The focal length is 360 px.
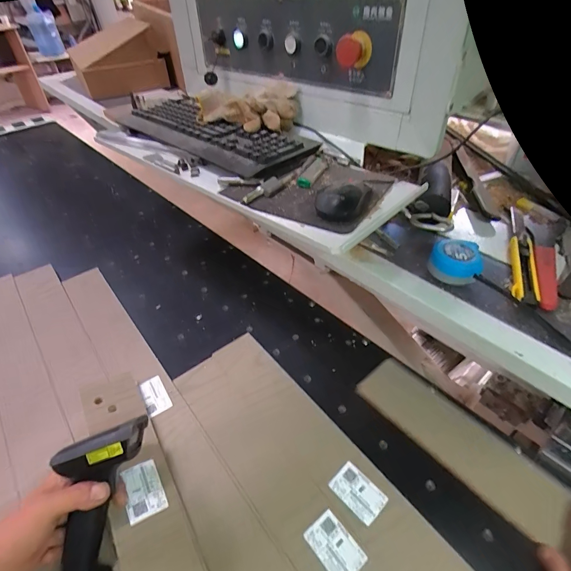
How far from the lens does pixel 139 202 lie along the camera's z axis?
39.01 inches

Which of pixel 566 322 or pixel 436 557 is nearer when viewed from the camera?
pixel 436 557

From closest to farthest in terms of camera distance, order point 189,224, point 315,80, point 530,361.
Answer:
point 530,361 → point 315,80 → point 189,224

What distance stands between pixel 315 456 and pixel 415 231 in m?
0.375

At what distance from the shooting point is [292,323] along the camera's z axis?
0.635 metres

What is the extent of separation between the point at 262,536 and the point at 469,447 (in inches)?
11.26

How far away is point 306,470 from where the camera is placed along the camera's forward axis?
45.6cm

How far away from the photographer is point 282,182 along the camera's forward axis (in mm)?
536

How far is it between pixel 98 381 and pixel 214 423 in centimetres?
17.6

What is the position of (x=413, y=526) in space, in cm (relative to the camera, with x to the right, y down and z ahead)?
(14.0, 26.4, 39.4)

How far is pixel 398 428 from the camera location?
1.633 feet

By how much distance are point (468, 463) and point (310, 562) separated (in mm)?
232

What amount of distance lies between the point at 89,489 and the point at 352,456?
0.970ft

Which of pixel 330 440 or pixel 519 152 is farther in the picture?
pixel 519 152

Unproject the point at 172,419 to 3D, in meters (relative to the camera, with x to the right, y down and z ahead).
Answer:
(-0.156, 0.185, 0.498)

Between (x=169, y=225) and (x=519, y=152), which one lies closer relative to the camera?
(x=519, y=152)

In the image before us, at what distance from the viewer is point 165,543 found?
0.370m

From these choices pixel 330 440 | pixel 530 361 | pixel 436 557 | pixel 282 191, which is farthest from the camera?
pixel 282 191

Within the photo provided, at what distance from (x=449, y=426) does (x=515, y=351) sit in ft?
0.467

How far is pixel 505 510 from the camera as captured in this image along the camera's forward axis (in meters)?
0.423

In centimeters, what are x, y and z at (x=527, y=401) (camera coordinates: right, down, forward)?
(48.0, 23.0, 71.7)

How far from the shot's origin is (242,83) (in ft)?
2.236

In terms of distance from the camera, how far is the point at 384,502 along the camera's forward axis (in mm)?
416
